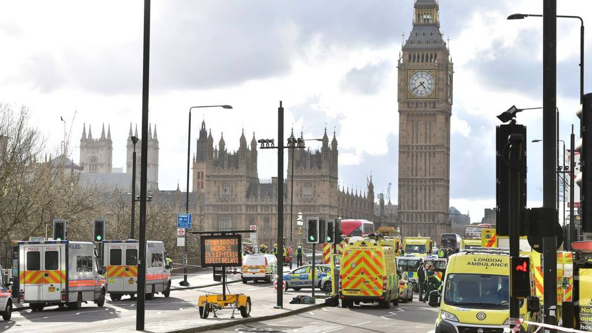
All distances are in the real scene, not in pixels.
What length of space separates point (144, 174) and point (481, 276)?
24.5 feet

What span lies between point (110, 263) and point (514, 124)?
87.0 ft

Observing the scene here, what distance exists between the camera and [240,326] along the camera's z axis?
77.9ft

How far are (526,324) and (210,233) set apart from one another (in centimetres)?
1049

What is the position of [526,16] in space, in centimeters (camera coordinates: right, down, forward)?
(525, -342, 2250)

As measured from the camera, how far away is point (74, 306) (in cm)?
3158

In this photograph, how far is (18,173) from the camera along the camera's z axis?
43.7 m

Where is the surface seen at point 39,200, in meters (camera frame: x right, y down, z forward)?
(-11.81, 1.55, 45.38)

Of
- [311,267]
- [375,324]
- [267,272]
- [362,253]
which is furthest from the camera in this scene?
[267,272]

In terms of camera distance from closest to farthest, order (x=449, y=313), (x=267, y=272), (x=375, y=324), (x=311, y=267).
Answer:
(x=449, y=313) < (x=375, y=324) < (x=311, y=267) < (x=267, y=272)

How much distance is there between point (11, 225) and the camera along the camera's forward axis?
39.4 m

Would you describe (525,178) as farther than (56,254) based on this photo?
No

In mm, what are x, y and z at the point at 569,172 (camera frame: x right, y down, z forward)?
(12719, 283, 45969)

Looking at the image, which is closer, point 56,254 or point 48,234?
point 56,254

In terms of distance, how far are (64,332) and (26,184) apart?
84.6 ft

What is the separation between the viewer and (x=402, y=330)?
22531 mm

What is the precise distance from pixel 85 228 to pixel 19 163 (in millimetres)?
16035

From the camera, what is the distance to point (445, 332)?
17.1 meters

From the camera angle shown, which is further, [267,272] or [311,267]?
[267,272]

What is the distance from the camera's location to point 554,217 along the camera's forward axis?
12.3m

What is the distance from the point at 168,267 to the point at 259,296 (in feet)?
21.4

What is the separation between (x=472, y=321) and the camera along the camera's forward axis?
1728 centimetres
